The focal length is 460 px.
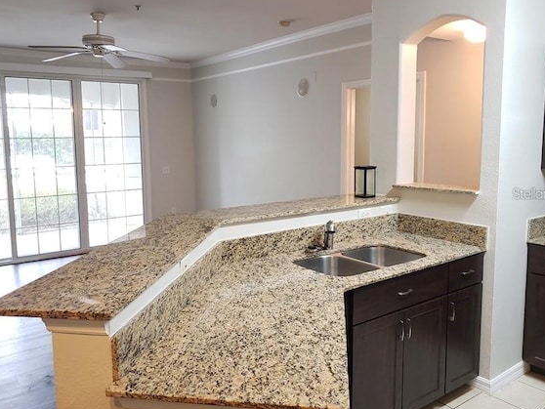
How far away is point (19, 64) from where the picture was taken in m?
5.49

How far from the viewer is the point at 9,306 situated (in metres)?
1.16

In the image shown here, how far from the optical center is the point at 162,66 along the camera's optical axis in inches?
261

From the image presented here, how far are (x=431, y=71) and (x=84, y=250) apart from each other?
16.3 feet

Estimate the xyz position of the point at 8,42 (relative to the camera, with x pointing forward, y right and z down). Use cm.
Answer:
(515, -305, -187)

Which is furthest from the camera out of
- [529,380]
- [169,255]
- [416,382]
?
[529,380]

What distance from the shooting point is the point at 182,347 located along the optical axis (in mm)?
1372

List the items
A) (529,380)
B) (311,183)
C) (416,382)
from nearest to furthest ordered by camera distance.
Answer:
1. (416,382)
2. (529,380)
3. (311,183)

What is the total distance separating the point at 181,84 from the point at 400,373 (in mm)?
5657

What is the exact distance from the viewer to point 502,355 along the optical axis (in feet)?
9.25

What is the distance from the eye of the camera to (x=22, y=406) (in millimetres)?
2684

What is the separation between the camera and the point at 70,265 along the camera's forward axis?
5.19 feet

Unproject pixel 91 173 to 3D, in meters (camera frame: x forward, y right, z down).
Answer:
(6.23, -2.50, -0.43)

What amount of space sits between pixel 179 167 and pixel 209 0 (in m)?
3.67

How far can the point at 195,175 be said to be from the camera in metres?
7.16

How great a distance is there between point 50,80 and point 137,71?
1.15m

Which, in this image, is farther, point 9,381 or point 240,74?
point 240,74

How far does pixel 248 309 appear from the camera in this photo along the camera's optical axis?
1687mm

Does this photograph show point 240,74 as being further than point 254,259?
Yes

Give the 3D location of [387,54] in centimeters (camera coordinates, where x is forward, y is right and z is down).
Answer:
(301, 76, -100)

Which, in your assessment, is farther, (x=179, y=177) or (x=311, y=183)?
(x=179, y=177)

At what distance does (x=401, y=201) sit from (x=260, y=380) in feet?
7.15

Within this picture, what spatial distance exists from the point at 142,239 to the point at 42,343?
2.22 meters
